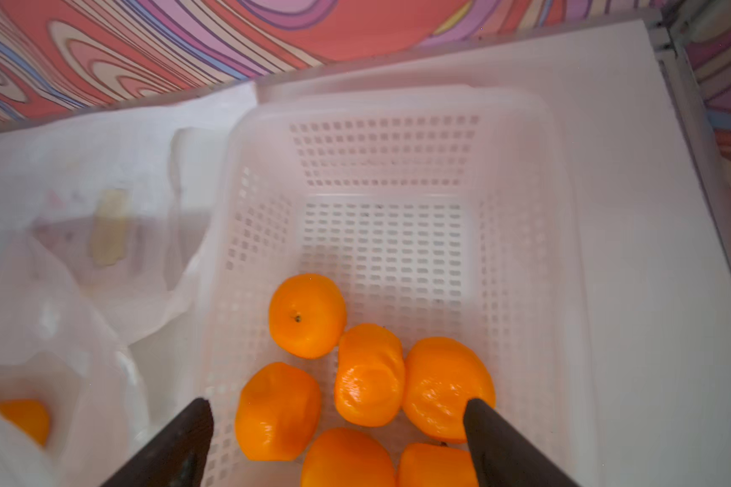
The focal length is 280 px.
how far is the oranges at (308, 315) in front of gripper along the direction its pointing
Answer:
That'd be 14.1 cm.
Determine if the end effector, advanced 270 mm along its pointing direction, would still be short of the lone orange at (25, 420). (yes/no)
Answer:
No.
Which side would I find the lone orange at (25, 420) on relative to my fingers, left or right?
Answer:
For the lone orange at (25, 420), it's left.
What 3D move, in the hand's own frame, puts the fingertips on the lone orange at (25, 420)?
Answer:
Shift 35.7 cm left, 21.7 cm down and 14.4 cm forward.
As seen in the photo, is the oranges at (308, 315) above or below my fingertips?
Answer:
In the photo, the oranges at (308, 315) is above the fingertips.
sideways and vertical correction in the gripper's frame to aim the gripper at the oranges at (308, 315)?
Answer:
The sideways and vertical offset from the gripper's axis to the oranges at (308, 315) is 2.7 cm left and 7.2 cm down.
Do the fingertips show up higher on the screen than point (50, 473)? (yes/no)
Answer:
Yes.
